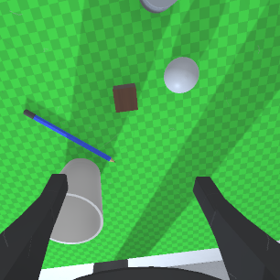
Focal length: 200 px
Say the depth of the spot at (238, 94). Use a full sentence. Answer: The spot at (238, 94) appears at a camera distance of 283mm.
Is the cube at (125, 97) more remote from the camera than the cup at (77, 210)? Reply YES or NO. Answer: NO.
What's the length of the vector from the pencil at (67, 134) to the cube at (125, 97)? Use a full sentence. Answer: The 3D distance between the pencil at (67, 134) and the cube at (125, 97) comes to 102mm.
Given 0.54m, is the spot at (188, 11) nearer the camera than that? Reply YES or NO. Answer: YES.
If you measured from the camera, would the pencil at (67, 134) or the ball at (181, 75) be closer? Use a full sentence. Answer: Comparing the pencil at (67, 134) with the ball at (181, 75), the nearer to the camera is the ball.
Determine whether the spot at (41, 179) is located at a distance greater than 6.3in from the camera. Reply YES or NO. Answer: YES.
